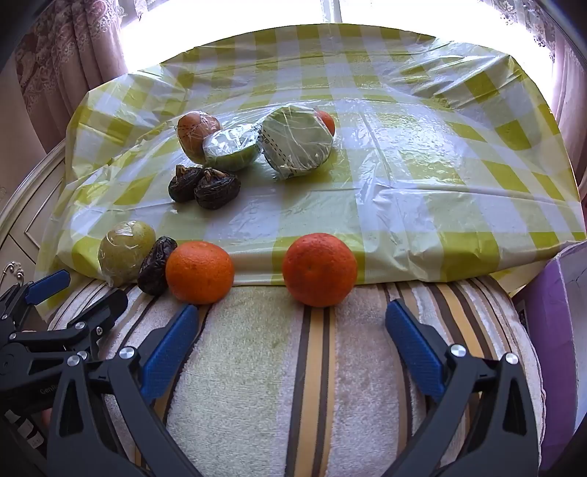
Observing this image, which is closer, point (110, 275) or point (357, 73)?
point (110, 275)

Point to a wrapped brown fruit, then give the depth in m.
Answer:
[194,132], 0.194 m

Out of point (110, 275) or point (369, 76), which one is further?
point (369, 76)

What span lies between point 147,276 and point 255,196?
0.105 m

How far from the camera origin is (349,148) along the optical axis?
0.695 ft

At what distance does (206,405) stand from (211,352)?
27mm

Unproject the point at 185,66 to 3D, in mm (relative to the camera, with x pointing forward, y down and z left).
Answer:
(446, -498, 304)

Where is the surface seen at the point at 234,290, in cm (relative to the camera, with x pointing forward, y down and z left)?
(12.9, 2.9, 3.4)

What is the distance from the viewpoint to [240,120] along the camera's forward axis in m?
0.309

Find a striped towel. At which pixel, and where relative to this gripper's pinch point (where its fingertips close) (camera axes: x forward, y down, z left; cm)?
(257, 367), offset (-4.3, 1.8, 1.6)

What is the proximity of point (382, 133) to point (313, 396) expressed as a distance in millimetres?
262

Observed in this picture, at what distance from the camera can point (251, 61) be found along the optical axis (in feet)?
1.457

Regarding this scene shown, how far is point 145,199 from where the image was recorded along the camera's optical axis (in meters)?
0.214

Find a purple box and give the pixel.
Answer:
(550, 330)

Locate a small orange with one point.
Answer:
[327,121]

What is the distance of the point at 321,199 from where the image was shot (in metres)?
0.169

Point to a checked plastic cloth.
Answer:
[422,176]

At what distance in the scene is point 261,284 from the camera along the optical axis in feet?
0.430

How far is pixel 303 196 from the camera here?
17.4cm

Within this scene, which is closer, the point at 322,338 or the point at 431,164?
the point at 322,338

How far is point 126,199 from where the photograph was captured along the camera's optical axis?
224 millimetres

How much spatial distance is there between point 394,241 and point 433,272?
3.3 cm
